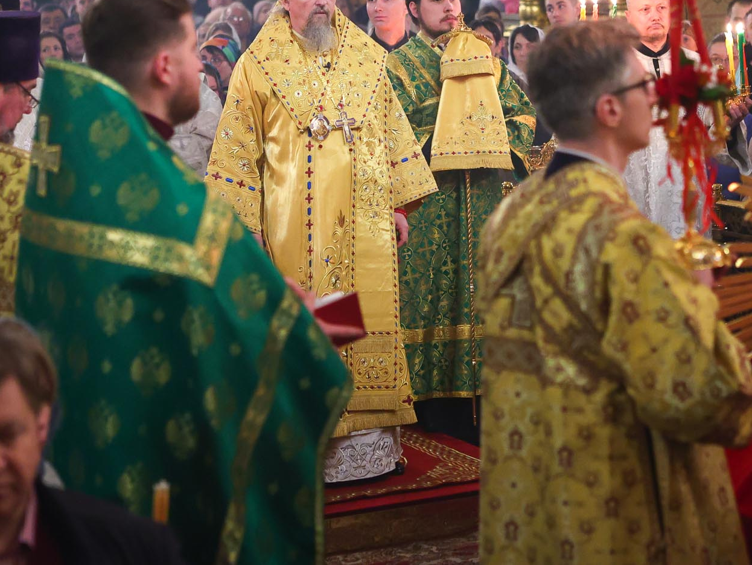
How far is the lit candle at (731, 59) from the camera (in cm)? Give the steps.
Opposite edges: (728, 23), (734, 87)
Real size ≈ 22.3 cm
Apparent size = √((734 − 728)² + (87 − 23)²) = 64 px
Focal length ≈ 1450 px
Depth = focal length × real size ÷ apparent size = 1450 × 22.3 ÷ 64 = 505.2 cm
